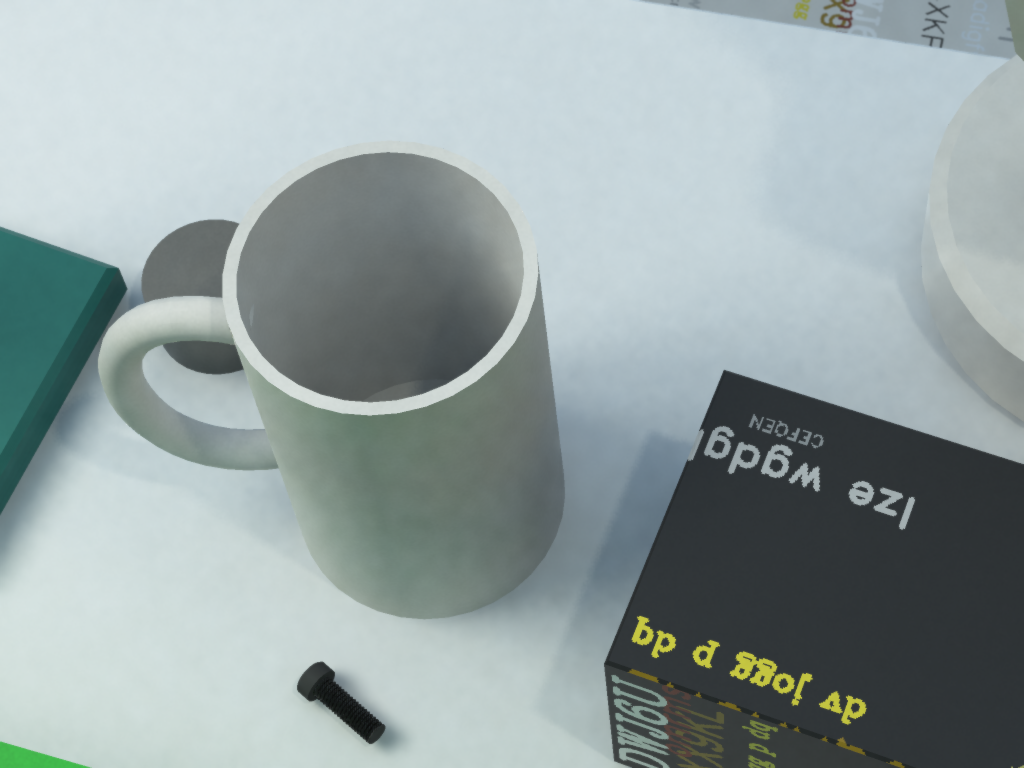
**From this vantage point, how far off is the bolt at (339,701) (centimeters)? Tell me briefly.**
Depth: 58.6 centimetres.

**Find the depth of the mug at (379,323). (Unit: centimeters) Tell me briefly.**
Looks like 60.0 centimetres.

**which one closer to camera, the spot at (313,199) or the spot at (817,369)? Tell me briefly.**
I'd say the spot at (313,199).

